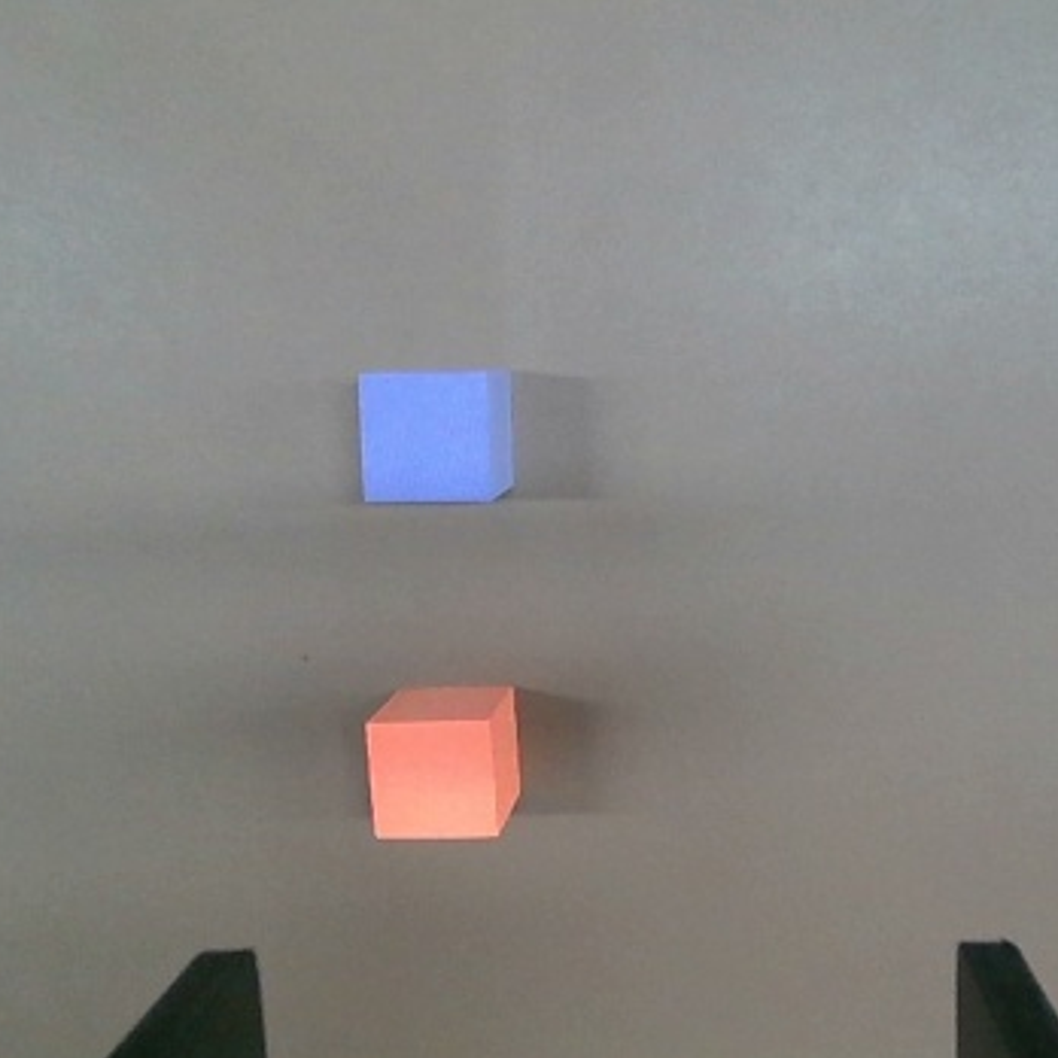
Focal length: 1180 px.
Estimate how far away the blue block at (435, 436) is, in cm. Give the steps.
Actual span ~ 6.8 cm
Endpoints: (360, 436), (509, 436)
Apparent span = 509 - 360 = 149 px
Depth = focal length * actual span / apparent span = 1180 * 6.8 / 149 = 53.9 cm
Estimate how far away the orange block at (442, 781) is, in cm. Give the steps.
Actual span ~ 7.5 cm
Endpoints: (442, 688), (442, 837)
Apparent span = 837 - 688 = 149 px
Depth = focal length * actual span / apparent span = 1180 * 7.5 / 149 = 59.4 cm
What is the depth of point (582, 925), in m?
0.648
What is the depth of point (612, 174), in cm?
58.1
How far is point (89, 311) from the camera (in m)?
0.605
